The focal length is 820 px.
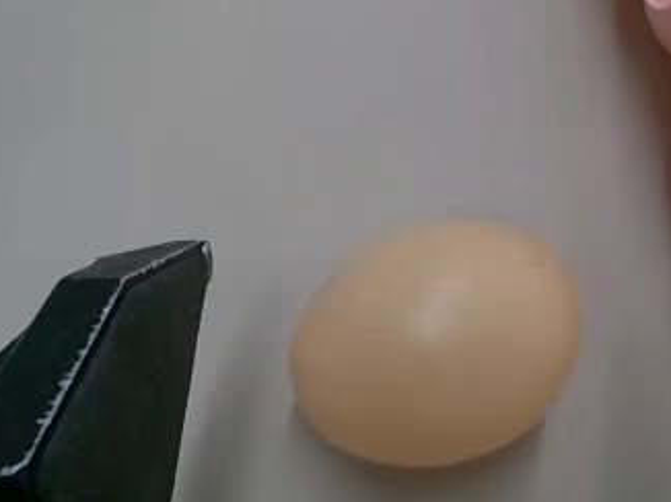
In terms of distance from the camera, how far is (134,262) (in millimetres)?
87

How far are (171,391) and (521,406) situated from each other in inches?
2.13

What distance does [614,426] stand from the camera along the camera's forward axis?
0.142m

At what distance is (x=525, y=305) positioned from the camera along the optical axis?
0.120 meters

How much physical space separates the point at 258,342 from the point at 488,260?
0.143 feet

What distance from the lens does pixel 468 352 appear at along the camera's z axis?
116mm

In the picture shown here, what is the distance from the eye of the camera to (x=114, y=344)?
71 millimetres

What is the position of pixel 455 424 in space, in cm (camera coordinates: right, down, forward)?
(1.7, 2.5, 11.6)

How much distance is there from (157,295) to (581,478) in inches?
3.47

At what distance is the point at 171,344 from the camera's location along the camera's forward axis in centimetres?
8.9

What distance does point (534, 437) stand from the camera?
0.140 metres

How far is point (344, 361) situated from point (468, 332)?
18mm

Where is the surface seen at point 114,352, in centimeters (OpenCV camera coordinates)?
(-1.9, 0.9, 7.1)

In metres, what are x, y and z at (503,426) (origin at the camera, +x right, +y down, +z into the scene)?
(0.025, 0.026, 0.119)

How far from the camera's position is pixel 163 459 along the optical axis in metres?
0.086

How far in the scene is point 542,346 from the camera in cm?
11.8
